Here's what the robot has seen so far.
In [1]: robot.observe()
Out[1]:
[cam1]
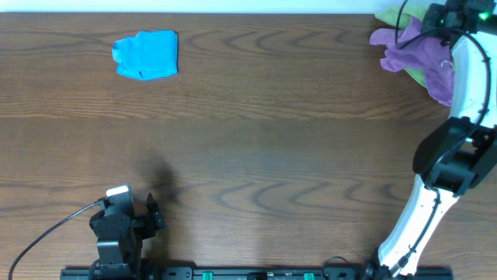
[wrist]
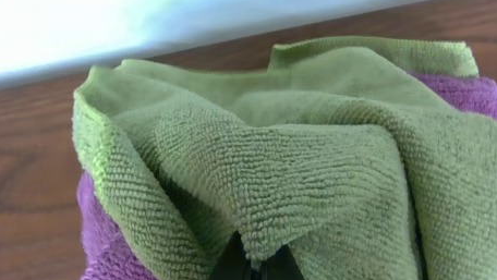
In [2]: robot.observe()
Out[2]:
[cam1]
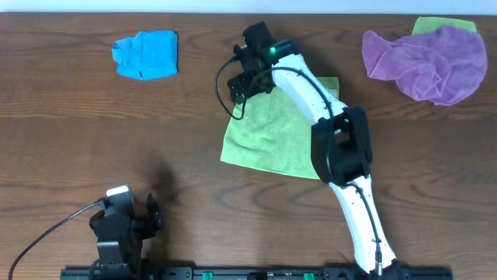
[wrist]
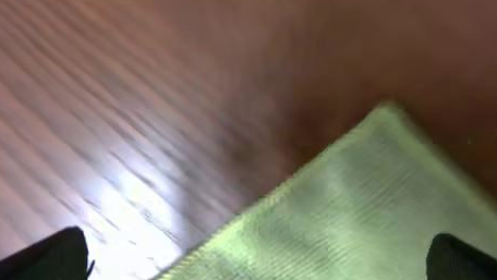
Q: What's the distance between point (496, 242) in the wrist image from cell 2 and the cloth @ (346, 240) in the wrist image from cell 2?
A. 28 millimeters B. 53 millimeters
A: B
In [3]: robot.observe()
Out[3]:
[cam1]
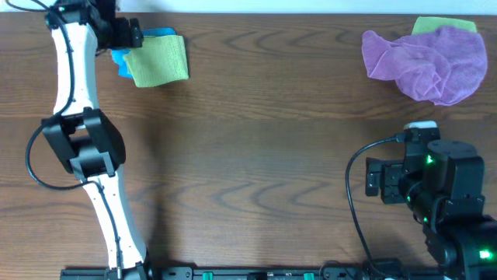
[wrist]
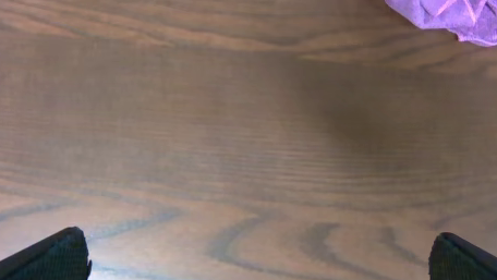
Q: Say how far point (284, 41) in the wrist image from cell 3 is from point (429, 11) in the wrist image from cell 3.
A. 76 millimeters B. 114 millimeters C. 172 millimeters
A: C
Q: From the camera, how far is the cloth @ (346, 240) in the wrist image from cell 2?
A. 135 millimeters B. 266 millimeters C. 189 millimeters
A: A
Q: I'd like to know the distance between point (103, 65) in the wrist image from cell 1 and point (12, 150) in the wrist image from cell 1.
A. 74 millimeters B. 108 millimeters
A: B
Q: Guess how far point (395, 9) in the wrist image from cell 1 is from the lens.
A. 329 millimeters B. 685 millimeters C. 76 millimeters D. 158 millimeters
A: A
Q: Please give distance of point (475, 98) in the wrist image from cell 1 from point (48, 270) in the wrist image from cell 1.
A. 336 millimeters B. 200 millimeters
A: A
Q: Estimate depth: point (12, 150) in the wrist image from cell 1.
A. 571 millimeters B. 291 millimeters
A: B
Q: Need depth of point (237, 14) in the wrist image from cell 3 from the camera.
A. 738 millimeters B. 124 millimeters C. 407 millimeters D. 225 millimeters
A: C
